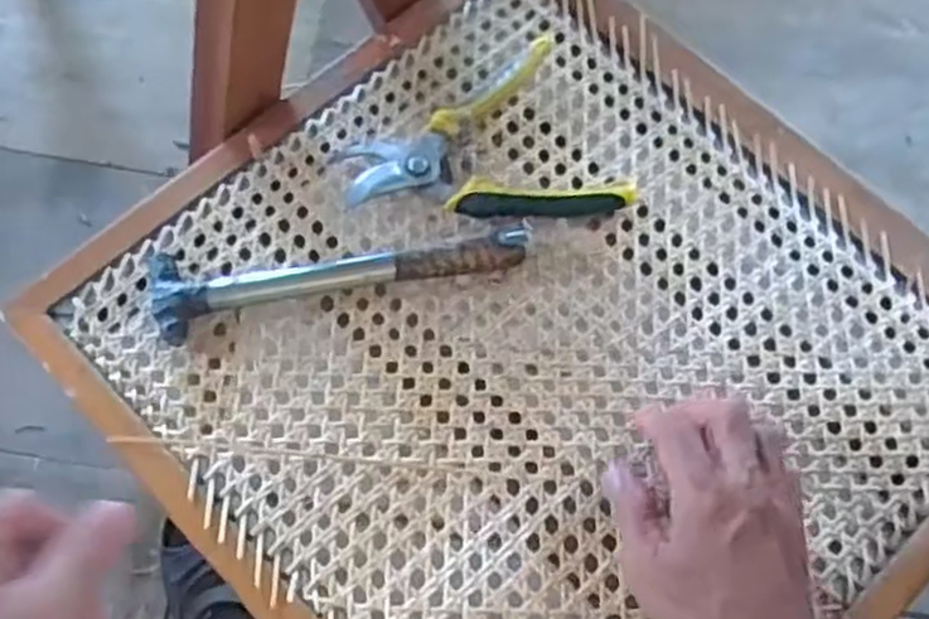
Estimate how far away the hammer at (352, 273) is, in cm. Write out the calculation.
Opposite edges: (148, 292), (524, 259)
Physical span across the view ≈ 23.5 cm
Span in the image = √((524 - 148)² + (292 - 259)²) = 377 px
Focal length ≈ 870 px
Depth = focal length × physical span / span in the image = 870 × 23.5 / 377 = 54.2 cm
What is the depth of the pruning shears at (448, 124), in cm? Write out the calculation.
Opposite edges: (331, 160), (552, 37)
Physical span across the view ≈ 16.7 cm
Span in the image = √((552 - 331)² + (160 - 37)²) = 253 px
Depth = focal length × physical span / span in the image = 870 × 16.7 / 253 = 57.4 cm
